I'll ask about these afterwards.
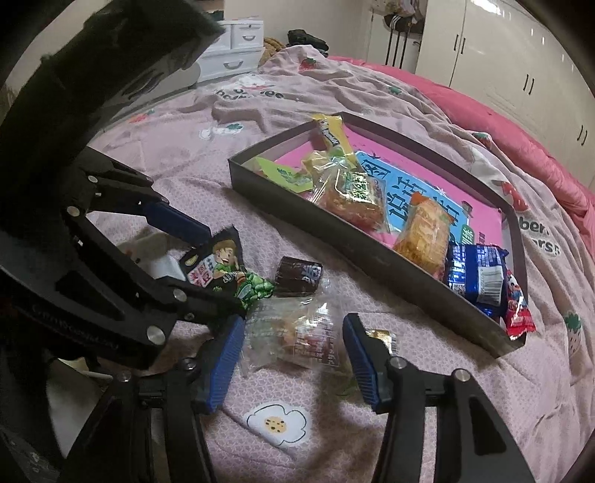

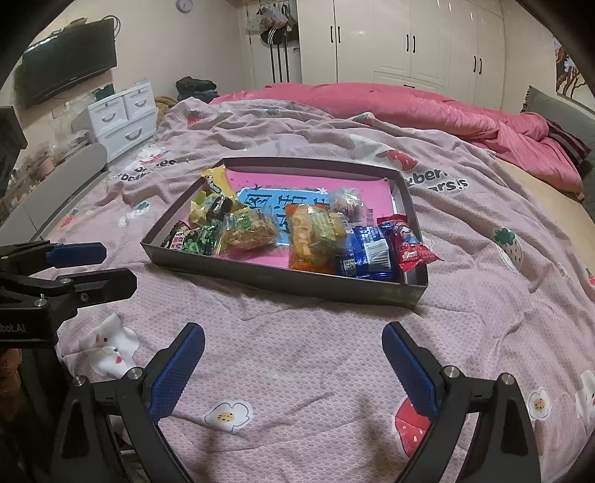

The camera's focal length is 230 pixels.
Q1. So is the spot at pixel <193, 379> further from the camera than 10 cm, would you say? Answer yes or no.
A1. yes

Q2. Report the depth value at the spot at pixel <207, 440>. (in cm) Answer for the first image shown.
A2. 9 cm

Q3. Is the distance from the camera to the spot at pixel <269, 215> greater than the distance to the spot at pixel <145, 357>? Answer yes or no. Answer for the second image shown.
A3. yes

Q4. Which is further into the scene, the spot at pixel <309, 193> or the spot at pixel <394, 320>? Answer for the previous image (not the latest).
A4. the spot at pixel <309, 193>

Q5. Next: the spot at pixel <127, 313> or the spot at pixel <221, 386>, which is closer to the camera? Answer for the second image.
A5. the spot at pixel <221, 386>

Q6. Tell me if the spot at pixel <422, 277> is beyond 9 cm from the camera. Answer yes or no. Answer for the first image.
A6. yes

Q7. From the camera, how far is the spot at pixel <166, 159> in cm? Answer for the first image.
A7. 24 cm

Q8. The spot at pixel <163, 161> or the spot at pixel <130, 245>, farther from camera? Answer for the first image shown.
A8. the spot at pixel <163, 161>

